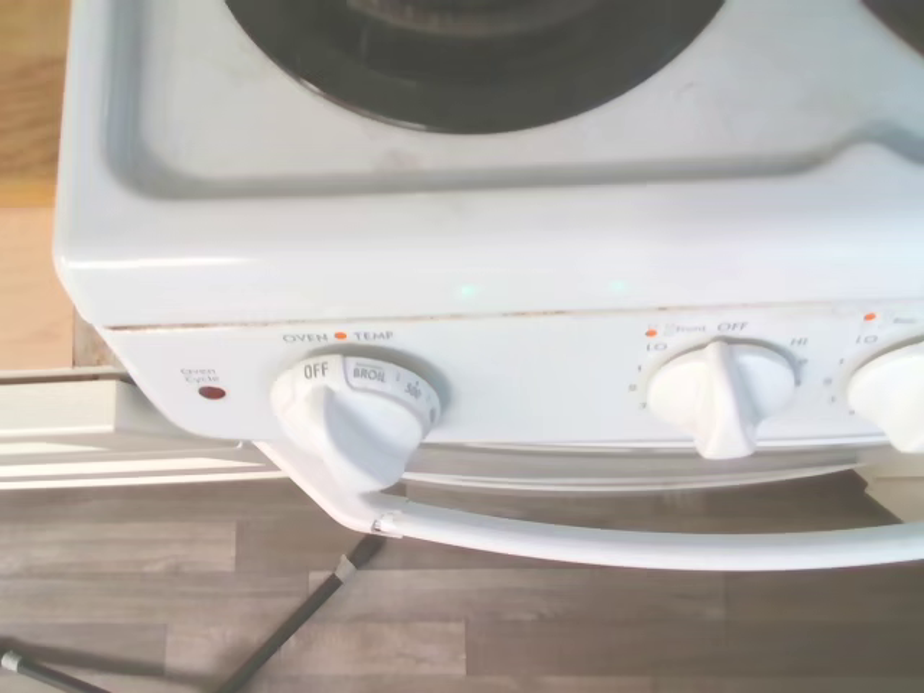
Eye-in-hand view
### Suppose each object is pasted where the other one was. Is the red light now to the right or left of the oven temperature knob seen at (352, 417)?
right

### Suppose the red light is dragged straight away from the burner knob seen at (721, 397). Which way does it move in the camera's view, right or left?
left

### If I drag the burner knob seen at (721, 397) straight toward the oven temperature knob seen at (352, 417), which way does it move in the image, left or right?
left

